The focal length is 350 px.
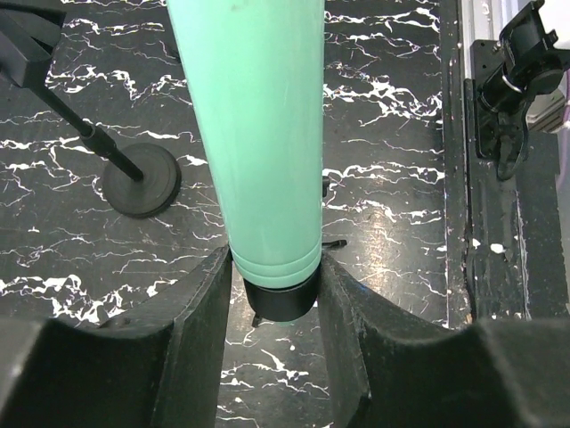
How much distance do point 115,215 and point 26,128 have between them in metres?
0.207

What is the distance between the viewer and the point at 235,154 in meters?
0.090

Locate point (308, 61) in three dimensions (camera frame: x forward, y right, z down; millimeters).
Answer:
(81, 7, -36)

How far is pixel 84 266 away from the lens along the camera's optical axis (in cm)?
47.2

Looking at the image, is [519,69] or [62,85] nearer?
[519,69]

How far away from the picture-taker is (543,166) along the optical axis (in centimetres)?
49.4

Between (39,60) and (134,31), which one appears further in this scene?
(134,31)

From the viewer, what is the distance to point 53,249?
47.9 centimetres

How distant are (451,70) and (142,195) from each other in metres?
0.503

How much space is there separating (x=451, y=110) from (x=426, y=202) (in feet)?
0.513

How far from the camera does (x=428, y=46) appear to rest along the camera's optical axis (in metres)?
0.548

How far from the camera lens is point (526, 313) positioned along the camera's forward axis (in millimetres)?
445

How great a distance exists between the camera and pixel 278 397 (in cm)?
42.7

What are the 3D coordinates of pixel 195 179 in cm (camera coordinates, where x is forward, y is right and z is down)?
(50.0, -11.9, -5.3)

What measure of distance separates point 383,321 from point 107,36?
65.8 cm

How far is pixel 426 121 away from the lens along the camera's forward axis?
1.692 feet

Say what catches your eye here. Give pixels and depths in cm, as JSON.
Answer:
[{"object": "black holder", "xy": [280, 299], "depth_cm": 12.8}]

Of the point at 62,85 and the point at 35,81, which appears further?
the point at 62,85
